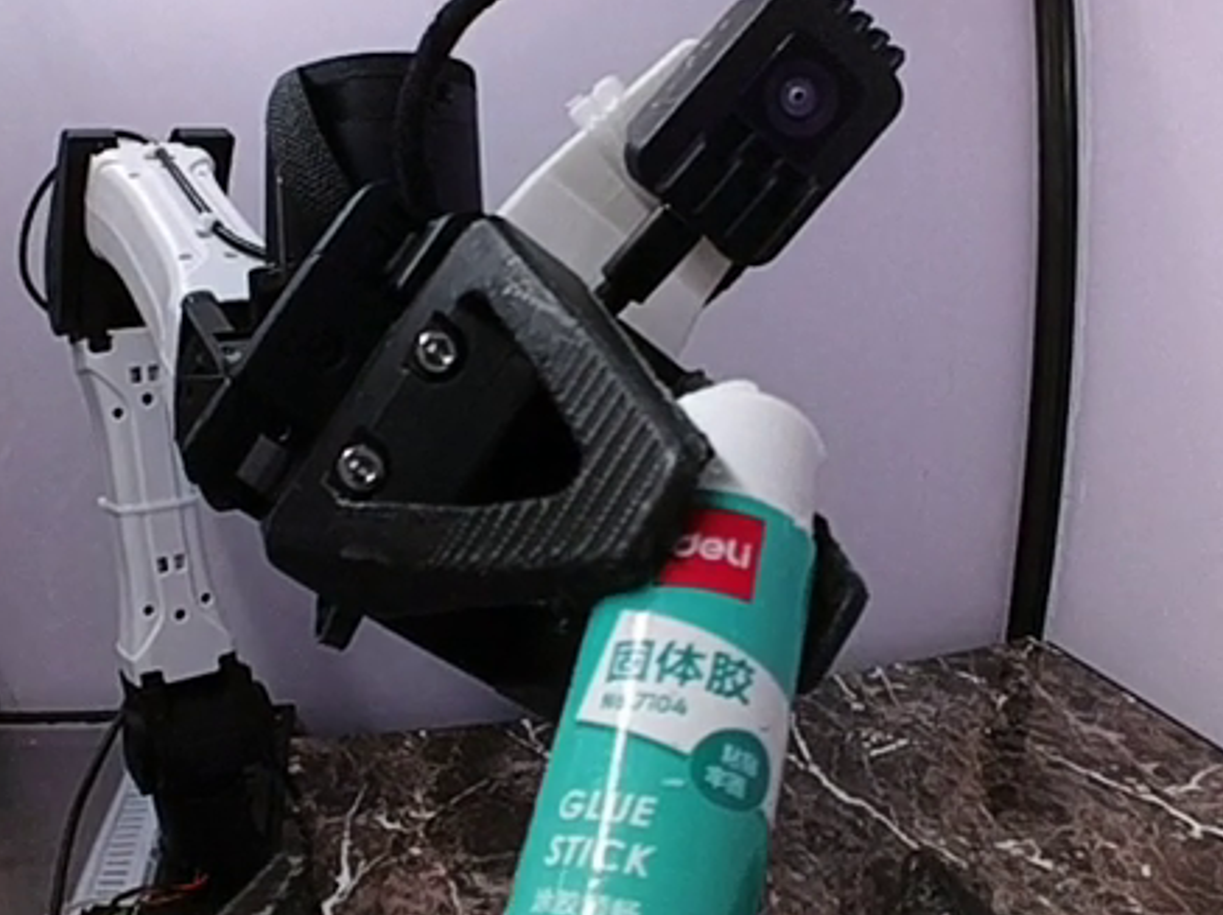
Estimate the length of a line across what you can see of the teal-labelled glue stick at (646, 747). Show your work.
True size ≈ 2.2 cm
Opposite edges: (562, 722), (777, 786)
Size in the image = sqrt((777 - 562)^2 + (786 - 722)^2) = 224 px
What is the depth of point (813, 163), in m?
0.18
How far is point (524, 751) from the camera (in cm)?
70.6
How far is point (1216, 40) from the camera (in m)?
0.64
